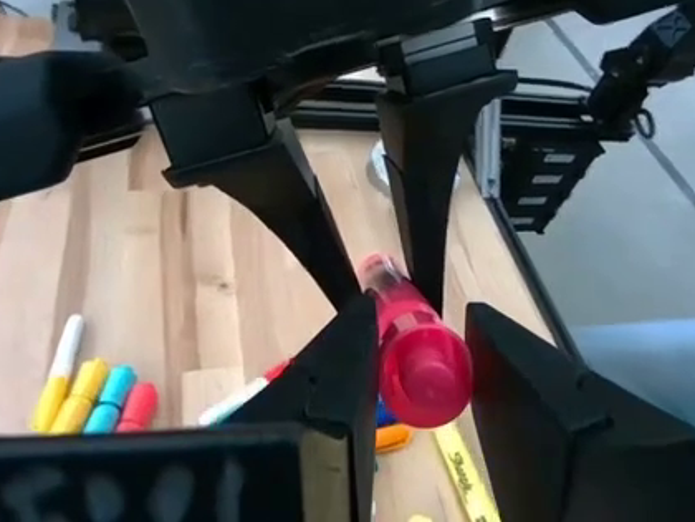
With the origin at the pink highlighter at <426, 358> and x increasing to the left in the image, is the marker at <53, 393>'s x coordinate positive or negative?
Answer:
positive
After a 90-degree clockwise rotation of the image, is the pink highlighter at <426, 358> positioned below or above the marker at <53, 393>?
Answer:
below
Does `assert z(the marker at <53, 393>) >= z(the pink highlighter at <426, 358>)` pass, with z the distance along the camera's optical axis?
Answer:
yes
